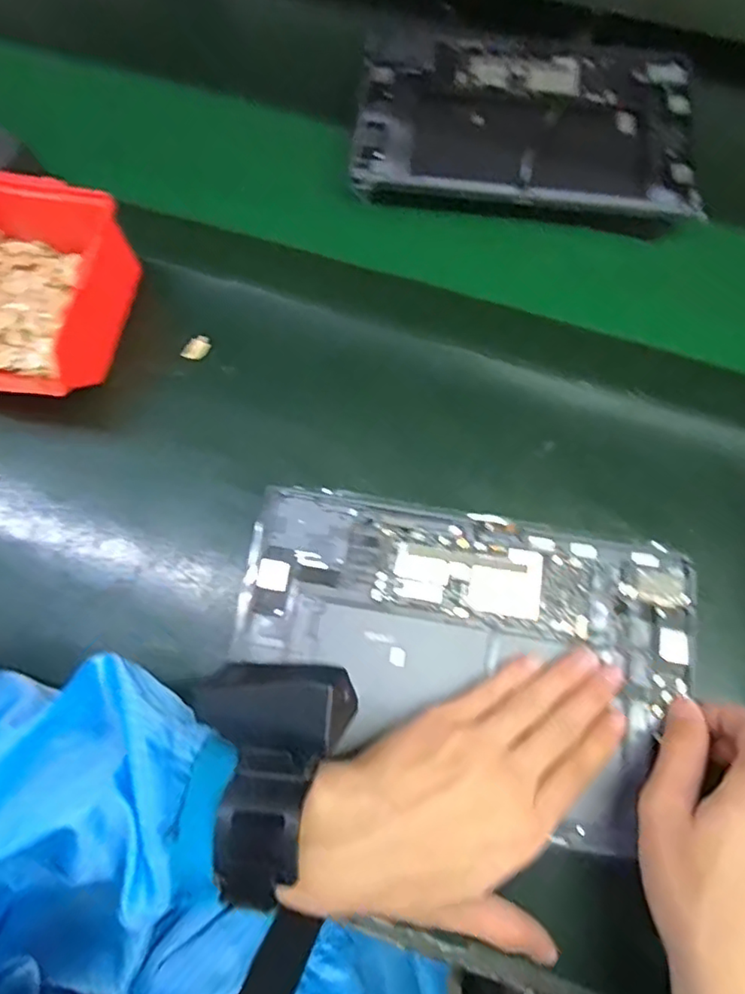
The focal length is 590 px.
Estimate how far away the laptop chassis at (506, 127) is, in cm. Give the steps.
Edge pixels: (358, 107), (691, 138)
Real span ≈ 26.4 cm
Apparent span = √((691 − 358)² + (138 − 107)²) = 334 px
Distance = focal length × real span ÷ apparent span = 590 × 26.4 ÷ 334 = 46.6 cm
